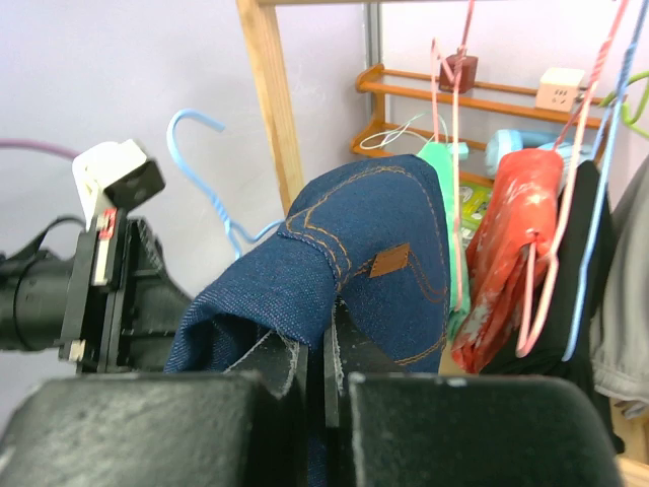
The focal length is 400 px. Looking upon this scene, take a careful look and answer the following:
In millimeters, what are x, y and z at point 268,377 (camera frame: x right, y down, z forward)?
(-10, 24, 73)

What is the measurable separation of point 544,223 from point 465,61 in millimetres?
500

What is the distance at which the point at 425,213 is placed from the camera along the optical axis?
0.170 m

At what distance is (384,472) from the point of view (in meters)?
0.030

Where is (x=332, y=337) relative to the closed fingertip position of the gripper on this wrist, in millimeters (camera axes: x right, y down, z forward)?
(4, 2, -51)

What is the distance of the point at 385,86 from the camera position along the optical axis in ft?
2.806

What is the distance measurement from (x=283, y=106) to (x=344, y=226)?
0.413 metres

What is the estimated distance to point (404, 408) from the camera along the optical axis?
3.3 centimetres

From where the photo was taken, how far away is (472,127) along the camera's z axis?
84.3 centimetres

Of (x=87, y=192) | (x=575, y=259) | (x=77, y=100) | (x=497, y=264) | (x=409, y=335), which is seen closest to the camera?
(x=409, y=335)

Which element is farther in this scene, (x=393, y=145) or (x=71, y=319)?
(x=393, y=145)

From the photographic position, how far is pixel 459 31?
31.16 inches

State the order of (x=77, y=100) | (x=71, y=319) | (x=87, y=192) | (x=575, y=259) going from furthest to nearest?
(x=77, y=100) > (x=575, y=259) > (x=87, y=192) > (x=71, y=319)

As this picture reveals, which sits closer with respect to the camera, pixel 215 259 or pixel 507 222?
pixel 507 222

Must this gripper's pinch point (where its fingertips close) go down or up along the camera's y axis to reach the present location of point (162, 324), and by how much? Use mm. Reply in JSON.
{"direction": "down", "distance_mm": 29}

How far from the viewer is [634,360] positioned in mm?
448

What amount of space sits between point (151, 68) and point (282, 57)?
0.670ft

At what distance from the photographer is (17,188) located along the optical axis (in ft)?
1.566

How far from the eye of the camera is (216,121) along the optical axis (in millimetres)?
667

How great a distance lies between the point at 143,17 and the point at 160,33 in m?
0.029

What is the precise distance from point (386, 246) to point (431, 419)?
115 millimetres

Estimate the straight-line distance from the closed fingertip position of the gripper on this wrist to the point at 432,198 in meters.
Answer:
0.074

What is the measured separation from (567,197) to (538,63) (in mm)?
466

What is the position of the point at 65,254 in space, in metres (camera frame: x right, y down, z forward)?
(-0.360, 0.013, 0.549)

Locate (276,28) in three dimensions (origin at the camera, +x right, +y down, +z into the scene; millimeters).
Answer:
(-54, -251, 458)

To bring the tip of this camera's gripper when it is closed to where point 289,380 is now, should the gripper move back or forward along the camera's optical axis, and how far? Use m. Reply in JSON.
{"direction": "back", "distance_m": 0.081}
